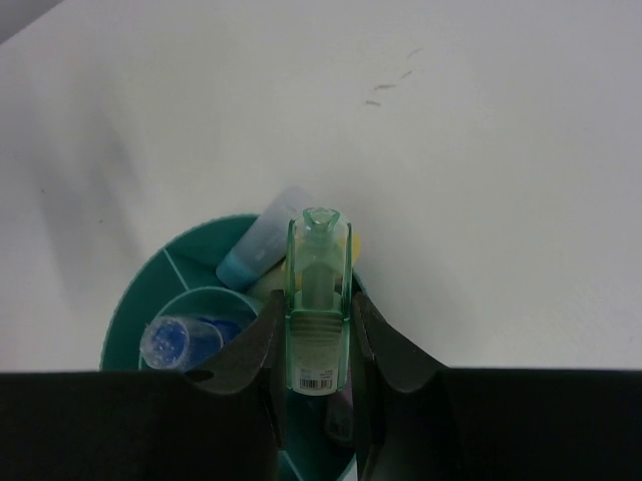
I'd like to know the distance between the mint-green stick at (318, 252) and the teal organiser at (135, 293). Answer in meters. 0.137
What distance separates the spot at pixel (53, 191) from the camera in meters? 0.378
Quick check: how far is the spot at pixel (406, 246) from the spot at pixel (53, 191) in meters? 0.340
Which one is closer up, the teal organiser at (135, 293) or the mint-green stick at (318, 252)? mint-green stick
